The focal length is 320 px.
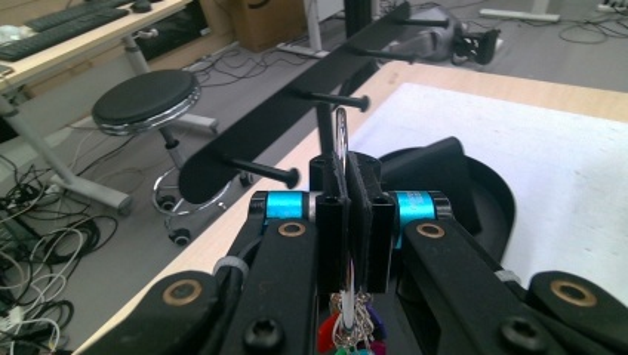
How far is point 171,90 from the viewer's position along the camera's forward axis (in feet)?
3.093

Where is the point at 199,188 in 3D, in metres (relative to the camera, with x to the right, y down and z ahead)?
(-0.052, 0.005, 0.144)

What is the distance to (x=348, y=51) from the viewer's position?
21.7 cm

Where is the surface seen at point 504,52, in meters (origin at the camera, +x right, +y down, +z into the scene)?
(1.166, -0.770, 1.959)

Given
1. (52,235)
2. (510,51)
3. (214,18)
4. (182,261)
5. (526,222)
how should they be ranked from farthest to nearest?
(214,18)
(510,51)
(52,235)
(182,261)
(526,222)

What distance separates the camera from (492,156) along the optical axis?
15.39 inches

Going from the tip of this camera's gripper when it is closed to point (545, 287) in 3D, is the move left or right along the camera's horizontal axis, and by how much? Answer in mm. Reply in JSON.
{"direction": "right", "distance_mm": 33}

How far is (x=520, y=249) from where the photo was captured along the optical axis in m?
0.296

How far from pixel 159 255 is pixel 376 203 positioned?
1262 mm

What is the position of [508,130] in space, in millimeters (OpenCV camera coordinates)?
(255, -61, 420)

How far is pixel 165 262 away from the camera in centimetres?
114.3

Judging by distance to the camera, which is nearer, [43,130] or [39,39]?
[39,39]

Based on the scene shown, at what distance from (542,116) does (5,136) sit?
2.597m

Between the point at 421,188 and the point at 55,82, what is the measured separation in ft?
5.419

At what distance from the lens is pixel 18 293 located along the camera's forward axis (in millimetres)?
1118

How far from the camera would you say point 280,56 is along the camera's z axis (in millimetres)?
2350

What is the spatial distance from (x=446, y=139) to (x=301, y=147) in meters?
0.241

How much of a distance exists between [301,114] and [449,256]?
5.55 inches

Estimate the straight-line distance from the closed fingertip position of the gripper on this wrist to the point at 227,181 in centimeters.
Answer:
6.6

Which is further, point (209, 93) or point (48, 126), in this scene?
point (209, 93)

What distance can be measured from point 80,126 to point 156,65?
708 mm

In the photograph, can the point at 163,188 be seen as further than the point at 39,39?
Yes

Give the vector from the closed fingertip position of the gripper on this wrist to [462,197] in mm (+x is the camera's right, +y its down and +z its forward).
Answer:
(127, 11, 181)

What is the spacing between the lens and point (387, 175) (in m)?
0.270

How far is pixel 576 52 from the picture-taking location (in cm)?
183.9

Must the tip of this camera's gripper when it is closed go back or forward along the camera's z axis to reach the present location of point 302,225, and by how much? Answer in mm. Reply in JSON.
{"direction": "back", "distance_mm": 38}

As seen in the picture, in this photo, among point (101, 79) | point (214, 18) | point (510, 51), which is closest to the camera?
point (101, 79)
